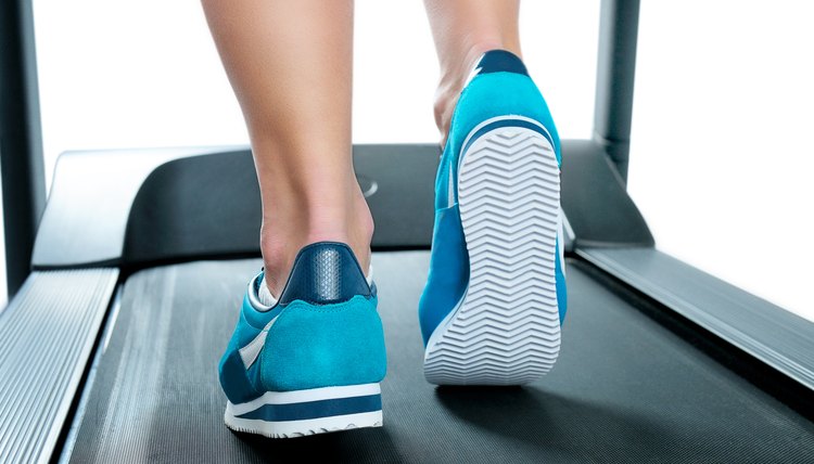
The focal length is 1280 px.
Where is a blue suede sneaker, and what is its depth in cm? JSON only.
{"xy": [497, 235], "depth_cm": 89.0}
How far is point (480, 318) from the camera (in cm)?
89.3
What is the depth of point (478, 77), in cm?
90.4
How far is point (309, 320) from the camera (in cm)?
79.1
